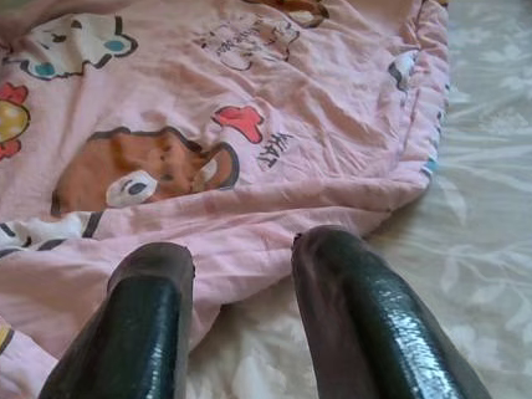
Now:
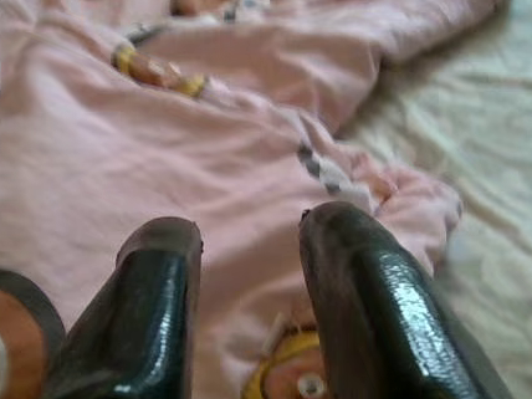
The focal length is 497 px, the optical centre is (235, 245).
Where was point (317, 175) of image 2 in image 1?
out of view
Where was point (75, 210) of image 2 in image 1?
out of view
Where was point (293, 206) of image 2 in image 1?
out of view
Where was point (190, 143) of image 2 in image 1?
out of view
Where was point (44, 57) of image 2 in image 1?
out of view
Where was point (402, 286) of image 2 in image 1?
on the gripper
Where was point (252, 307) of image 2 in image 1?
out of view
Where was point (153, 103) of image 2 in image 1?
out of view
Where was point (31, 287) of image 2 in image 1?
out of view
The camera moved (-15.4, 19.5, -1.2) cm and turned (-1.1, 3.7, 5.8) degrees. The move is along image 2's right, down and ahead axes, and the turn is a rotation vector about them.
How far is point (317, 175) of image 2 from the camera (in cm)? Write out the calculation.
Same point in image 1: out of view, so can't triangulate
Depth ≈ 29.5 cm
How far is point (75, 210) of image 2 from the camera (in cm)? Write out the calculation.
Same point in image 1: out of view, so can't triangulate
Depth ≈ 24.7 cm
